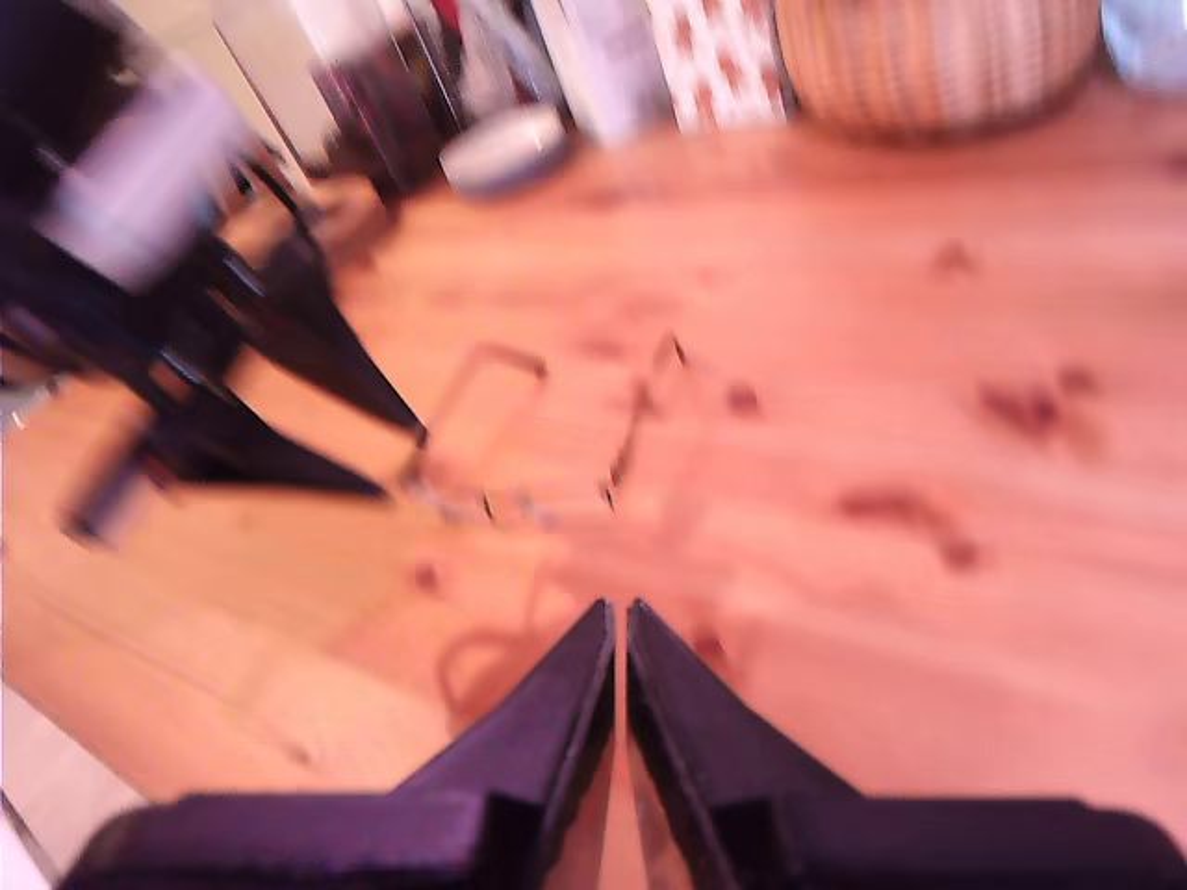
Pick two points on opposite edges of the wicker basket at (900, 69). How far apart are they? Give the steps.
Real size ≈ 19.9 cm
Edge pixels: (787, 68), (1084, 68)
Size in pixels = 1084 - 787 = 297 px
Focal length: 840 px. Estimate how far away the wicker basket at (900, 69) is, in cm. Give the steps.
Distance from the camera = focal length × real size / size in pixels = 840 × 19.9 / 297 = 56.3 cm
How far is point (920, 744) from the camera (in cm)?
27.7
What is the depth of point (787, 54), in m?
0.641
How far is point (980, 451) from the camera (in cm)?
36.3
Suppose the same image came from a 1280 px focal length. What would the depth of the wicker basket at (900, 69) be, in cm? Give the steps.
Distance from the camera = focal length × real size / size in pixels = 1280 × 19.9 / 297 = 85.8 cm
